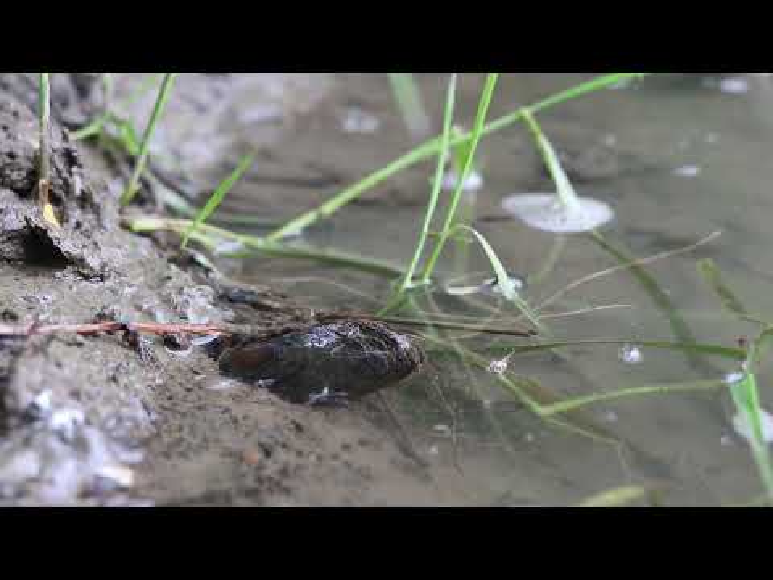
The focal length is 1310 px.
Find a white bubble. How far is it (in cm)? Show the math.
Location: (558, 213)
Opposite edges: (503, 207), (612, 218)
Apparent size = √((612 - 503)² + (218 - 207)²) = 110 px
Real size ≈ 4.7 cm
Depth = focal length · real size / apparent size = 1310 · 4.7 / 110 = 56.0 cm
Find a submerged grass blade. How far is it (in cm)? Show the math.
Location: (633, 342)
Opposite edges: (504, 345), (743, 352)
Apparent size = √((743 - 504)² + (352 - 345)²) = 239 px
Real size ≈ 7.7 cm
Depth = focal length · real size / apparent size = 1310 · 7.7 / 239 = 42.2 cm
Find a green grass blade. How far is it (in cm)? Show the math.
Location: (434, 150)
Opposite edges: (266, 237), (643, 73)
Apparent size = √((643 - 266)² + (237 - 73)²) = 411 px
Real size ≈ 16.7 cm
Depth = focal length · real size / apparent size = 1310 · 16.7 / 411 = 53.2 cm
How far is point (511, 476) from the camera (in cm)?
39.2
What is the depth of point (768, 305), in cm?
47.0
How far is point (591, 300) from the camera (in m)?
0.48
